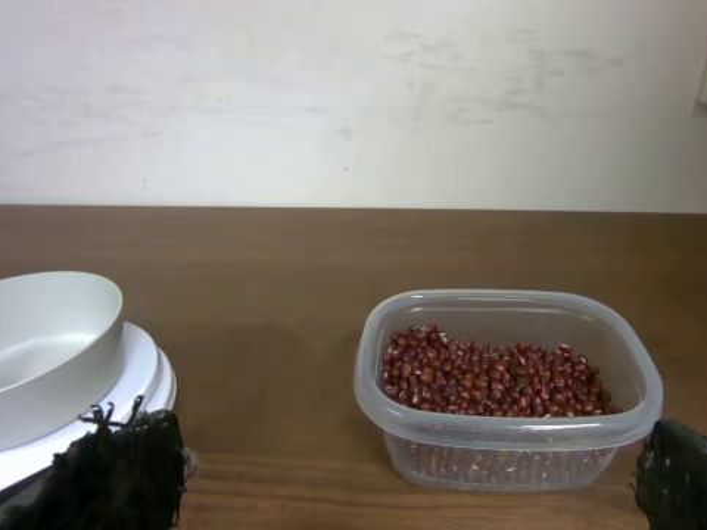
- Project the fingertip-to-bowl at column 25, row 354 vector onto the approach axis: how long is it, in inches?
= 7.1
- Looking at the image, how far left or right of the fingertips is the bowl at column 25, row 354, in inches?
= left: 10.0
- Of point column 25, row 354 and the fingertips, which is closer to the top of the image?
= point column 25, row 354
